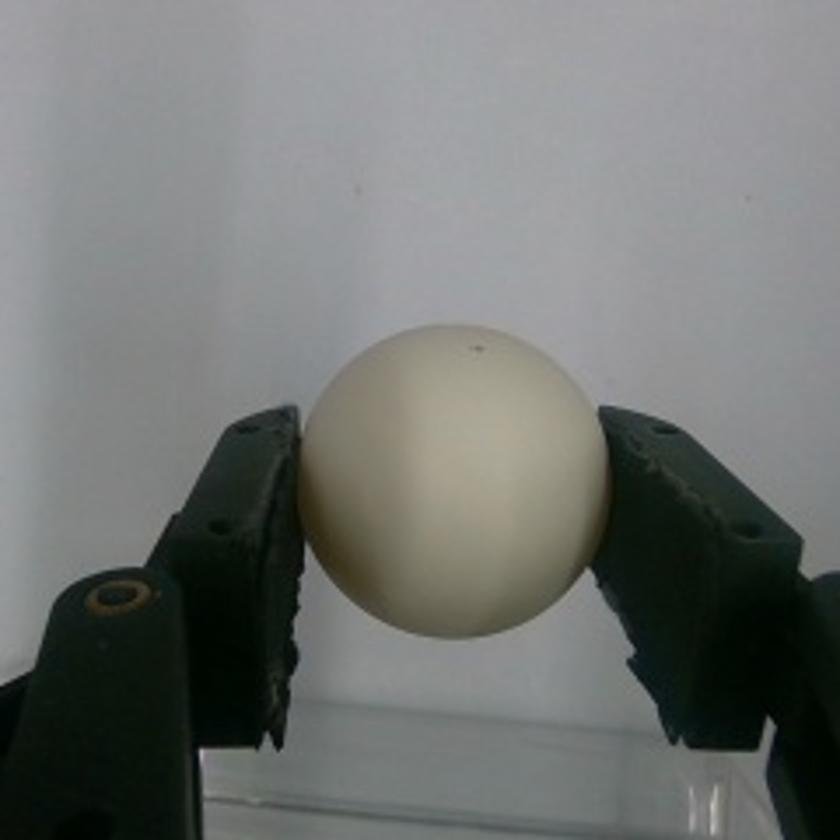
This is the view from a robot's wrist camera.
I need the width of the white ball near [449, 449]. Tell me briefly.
To grasp the white ball near [449, 449], the gripper must open about 3.4 centimetres.
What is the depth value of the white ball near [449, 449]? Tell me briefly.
The range from the camera to the white ball near [449, 449] is 7.7 centimetres.
